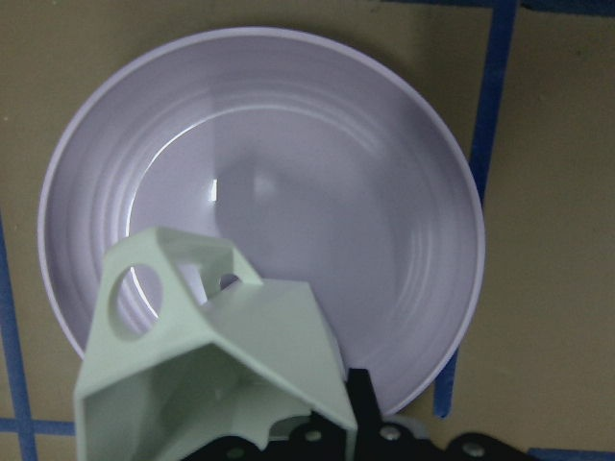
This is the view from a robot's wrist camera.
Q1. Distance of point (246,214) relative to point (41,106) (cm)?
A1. 10.8 cm.

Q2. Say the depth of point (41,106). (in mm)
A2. 208 mm.

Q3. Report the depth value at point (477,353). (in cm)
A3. 24.3 cm.

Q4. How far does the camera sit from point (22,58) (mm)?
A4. 202 mm.

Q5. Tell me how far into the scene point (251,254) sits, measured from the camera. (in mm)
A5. 223 mm.

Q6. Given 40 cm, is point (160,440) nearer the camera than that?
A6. Yes.

